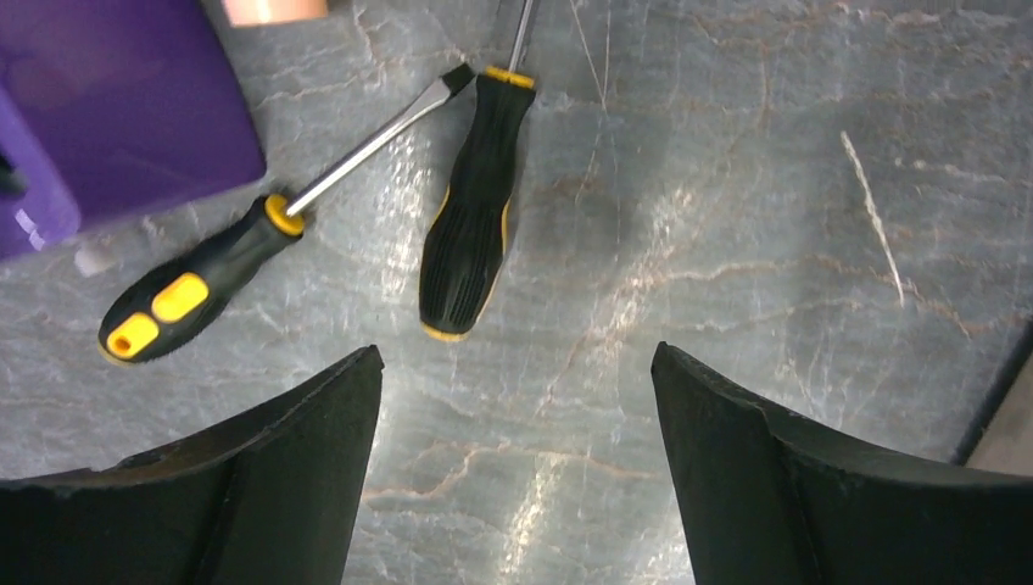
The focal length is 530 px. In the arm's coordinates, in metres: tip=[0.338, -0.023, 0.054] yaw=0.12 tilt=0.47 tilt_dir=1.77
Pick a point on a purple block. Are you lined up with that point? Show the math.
Purple block: pixel (127, 131)
Going straight down, the gripper lands at: (523, 295)
Offset right in the picture ≈ -0.092 m
Offset up in the picture ≈ 0.063 m
Picture right, in the arm's axes = (cos(yaw), sin(yaw)) = (cos(0.12), sin(0.12)) = (0.993, 0.120)
Picture up, in the arm's axes = (-sin(yaw), cos(yaw)) = (-0.120, 0.993)
Move = offset right * picture right + offset up * picture up = -0.092 * (0.993, 0.120) + 0.063 * (-0.120, 0.993) = (-0.099, 0.052) m
Target = tip + move = (0.338, -0.023) + (-0.099, 0.052) = (0.239, 0.029) m
Distance to move = sqrt((-0.099)^2 + 0.052^2) = 0.112 m
Lined up (within 0.02 m)? 0.112 >= 0.02, so no
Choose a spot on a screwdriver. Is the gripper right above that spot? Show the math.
Screwdriver: pixel (169, 305)
Going straight down, the gripper lands at: (523, 295)
Offset right in the picture ≈ -0.114 m
Offset up in the picture ≈ 0.007 m
Picture right, in the arm's axes = (cos(yaw), sin(yaw)) = (cos(0.12), sin(0.12)) = (0.993, 0.120)
Picture up, in the arm's axes = (-sin(yaw), cos(yaw)) = (-0.120, 0.993)
Move = offset right * picture right + offset up * picture up = -0.114 * (0.993, 0.120) + 0.007 * (-0.120, 0.993) = (-0.114, -0.007) m
Target = tip + move = (0.338, -0.023) + (-0.114, -0.007) = (0.224, -0.030) m
Distance to move = sqrt((-0.114)^2 + (-0.007)^2) = 0.114 m
Lined up (within 0.02 m)? 0.114 >= 0.02, so no
